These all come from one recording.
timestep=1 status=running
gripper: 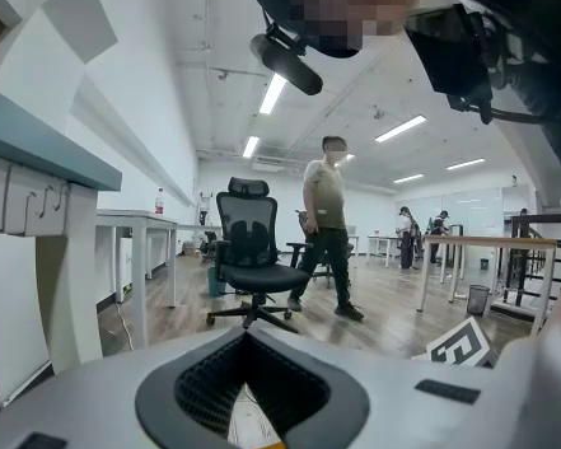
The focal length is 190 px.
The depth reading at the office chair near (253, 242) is 4.8 feet.
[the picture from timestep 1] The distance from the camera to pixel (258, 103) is 11.7 feet.
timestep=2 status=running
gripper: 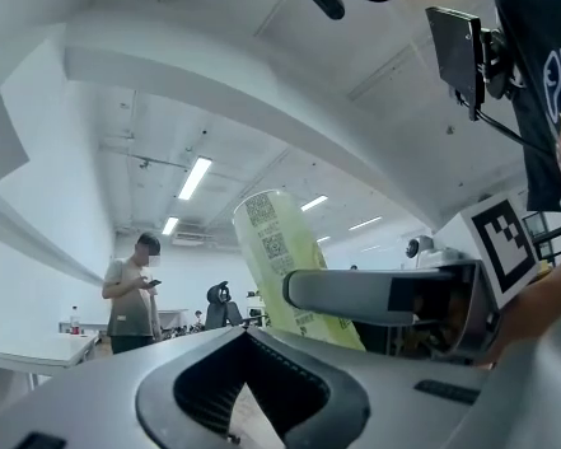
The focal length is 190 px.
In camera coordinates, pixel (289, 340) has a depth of 0.3 feet.
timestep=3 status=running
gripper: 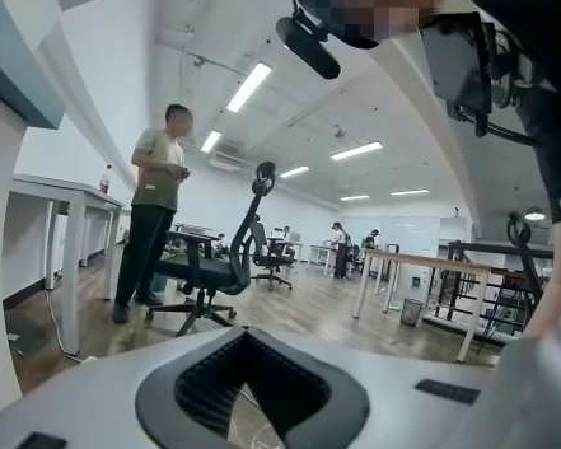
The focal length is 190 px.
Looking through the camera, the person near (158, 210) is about 3.7 feet away.
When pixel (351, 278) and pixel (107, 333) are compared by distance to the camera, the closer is pixel (107, 333).
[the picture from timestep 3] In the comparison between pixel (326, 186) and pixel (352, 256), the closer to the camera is pixel (352, 256).
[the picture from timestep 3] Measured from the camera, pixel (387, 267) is 17.4 feet away.
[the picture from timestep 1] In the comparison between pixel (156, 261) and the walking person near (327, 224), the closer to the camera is the walking person near (327, 224).
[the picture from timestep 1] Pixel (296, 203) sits 18.3 feet from the camera.
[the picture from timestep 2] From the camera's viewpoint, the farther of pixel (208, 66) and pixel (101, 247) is pixel (101, 247).
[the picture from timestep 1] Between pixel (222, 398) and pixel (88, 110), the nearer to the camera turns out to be pixel (222, 398).
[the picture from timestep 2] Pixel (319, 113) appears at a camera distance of 5.2 feet.
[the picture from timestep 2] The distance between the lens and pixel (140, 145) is 7.7 feet.
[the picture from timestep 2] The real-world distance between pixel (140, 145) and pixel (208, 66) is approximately 7.4 feet.
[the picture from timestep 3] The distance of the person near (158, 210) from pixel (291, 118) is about 12.3 feet.
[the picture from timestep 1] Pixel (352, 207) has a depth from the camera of 18.5 feet.
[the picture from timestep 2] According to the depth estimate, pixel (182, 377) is 0.2 feet from the camera.
